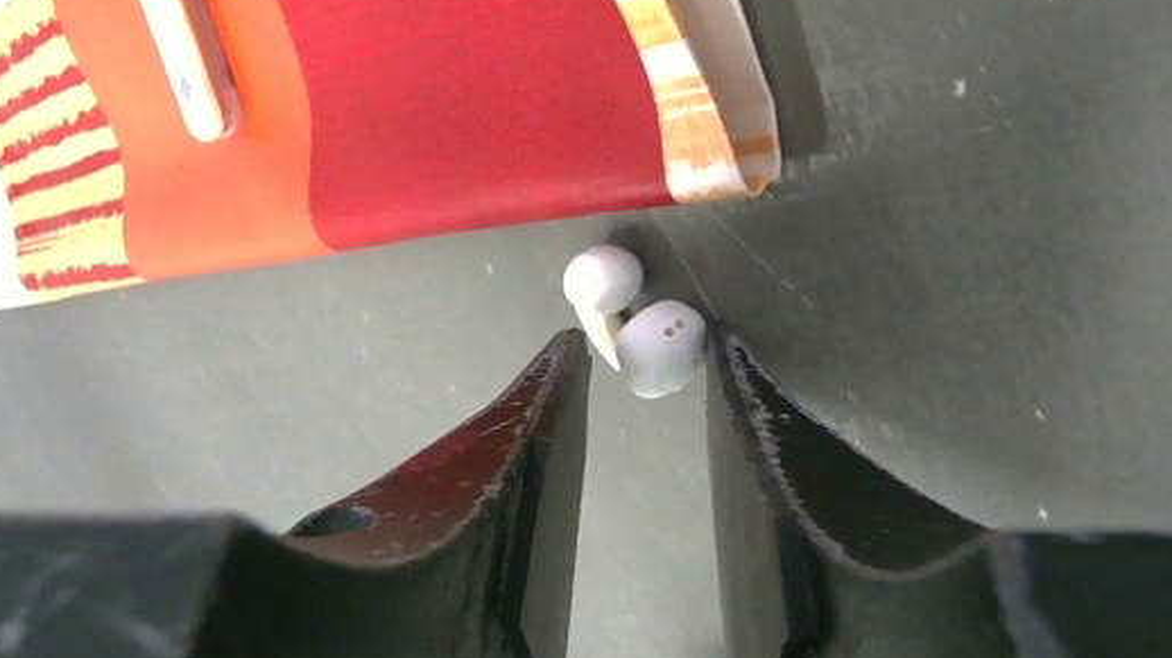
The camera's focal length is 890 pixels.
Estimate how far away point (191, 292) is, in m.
0.253
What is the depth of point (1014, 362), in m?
0.124
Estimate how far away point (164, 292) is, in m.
0.262
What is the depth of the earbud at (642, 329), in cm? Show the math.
Actual span ≈ 2.8 cm
Edges: (572, 259), (689, 376)
Span in the image = √((689 − 572)² + (376 − 259)²) = 165 px
Depth = focal length × actual span ÷ span in the image = 890 × 2.8 ÷ 165 = 15.1 cm
